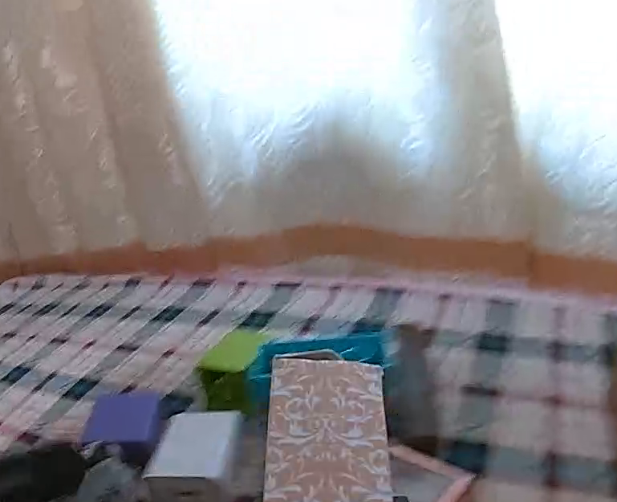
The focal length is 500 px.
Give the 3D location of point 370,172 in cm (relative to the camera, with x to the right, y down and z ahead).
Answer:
(4.9, -6.5, 39.7)

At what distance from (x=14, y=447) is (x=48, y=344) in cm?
14.0

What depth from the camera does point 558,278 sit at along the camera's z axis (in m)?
0.352

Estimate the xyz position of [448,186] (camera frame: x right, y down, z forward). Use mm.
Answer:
(103, -51, 359)

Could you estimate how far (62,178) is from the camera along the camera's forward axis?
49.3 cm

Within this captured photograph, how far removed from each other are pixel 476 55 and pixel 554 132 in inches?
3.00

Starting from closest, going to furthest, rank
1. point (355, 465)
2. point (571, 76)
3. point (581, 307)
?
1. point (355, 465)
2. point (571, 76)
3. point (581, 307)

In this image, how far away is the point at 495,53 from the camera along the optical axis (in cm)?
30.3

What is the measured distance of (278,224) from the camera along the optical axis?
1.455 feet

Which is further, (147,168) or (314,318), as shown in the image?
(147,168)

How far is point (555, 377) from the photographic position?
0.253 meters

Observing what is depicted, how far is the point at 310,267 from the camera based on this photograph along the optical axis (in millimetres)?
442

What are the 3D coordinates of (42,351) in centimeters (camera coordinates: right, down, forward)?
(-22.5, 7.2, 36.7)

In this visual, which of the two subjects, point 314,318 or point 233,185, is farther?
point 233,185

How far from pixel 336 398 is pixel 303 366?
1.2 centimetres

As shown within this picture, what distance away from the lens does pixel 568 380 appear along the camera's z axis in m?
0.248

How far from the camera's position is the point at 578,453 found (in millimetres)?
193

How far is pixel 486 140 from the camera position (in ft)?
1.087

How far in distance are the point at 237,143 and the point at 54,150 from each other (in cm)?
22.5

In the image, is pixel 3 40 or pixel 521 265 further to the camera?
pixel 3 40

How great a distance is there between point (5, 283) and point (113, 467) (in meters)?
0.499

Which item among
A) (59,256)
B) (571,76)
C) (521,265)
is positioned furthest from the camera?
(59,256)

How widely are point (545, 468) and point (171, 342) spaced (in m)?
0.264
